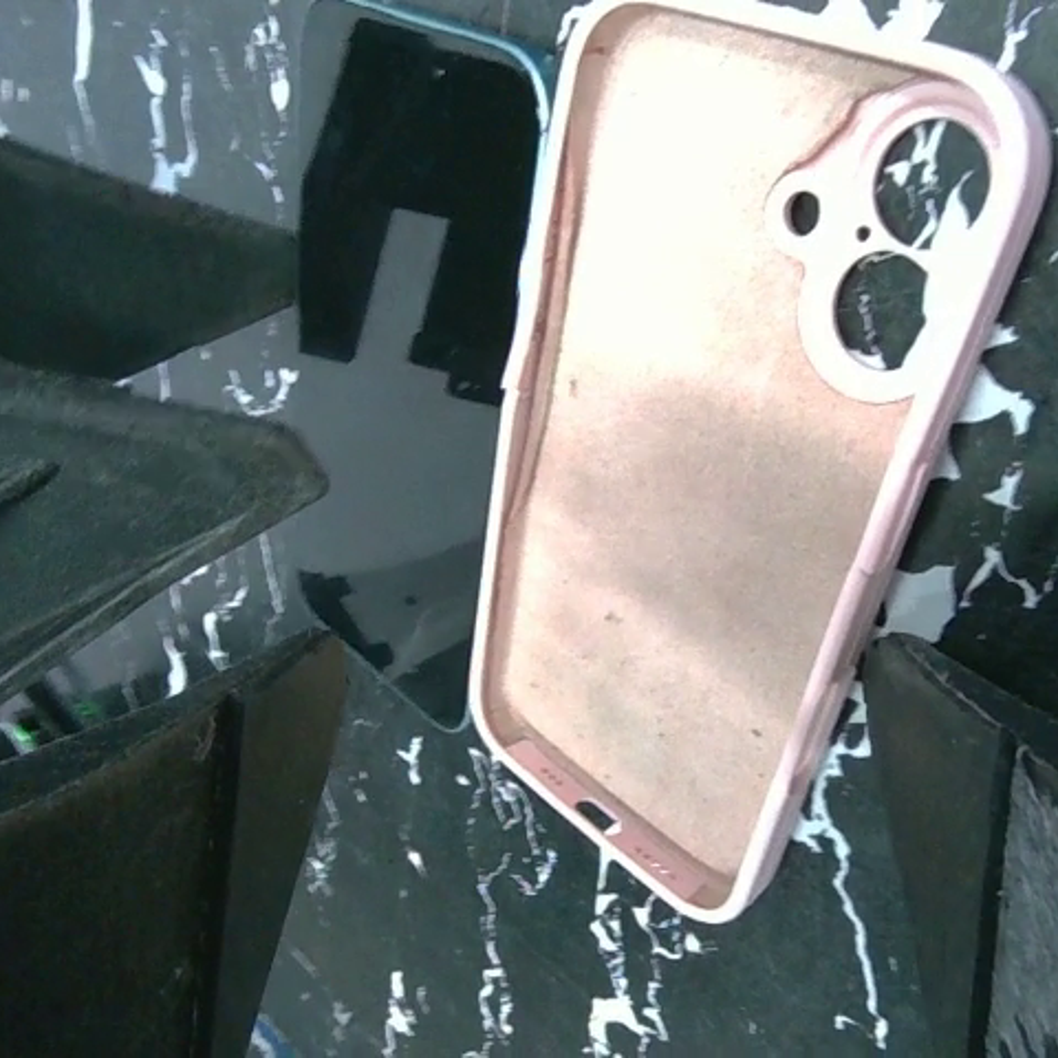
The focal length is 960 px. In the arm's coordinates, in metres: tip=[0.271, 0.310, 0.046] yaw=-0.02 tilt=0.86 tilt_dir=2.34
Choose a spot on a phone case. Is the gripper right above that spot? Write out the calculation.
Phone case: at (715, 452)
Going straight down, the gripper lands at: (700, 603)
Gap right in the image ≈ 0.003 m
Gap up in the image ≈ 0.027 m
Image right, in the arm's axes = (cos(yaw), sin(yaw)) = (cos(-0.02), sin(-0.02)) = (1.000, -0.020)
Image up, in the arm's axes = (-sin(yaw), cos(yaw)) = (0.020, 1.000)
Move = gap right · image right + gap up · image up = 0.003 · (1.000, -0.020) + 0.027 · (0.020, 1.000) = (0.004, 0.027) m
Target = tip + move = (0.271, 0.310) + (0.004, 0.027) = (0.275, 0.337) m
Length of the move = √(0.004² + 0.027²) = 0.027 m
Lined up (within 0.02 m)? 0.027 ≥ 0.02, so no
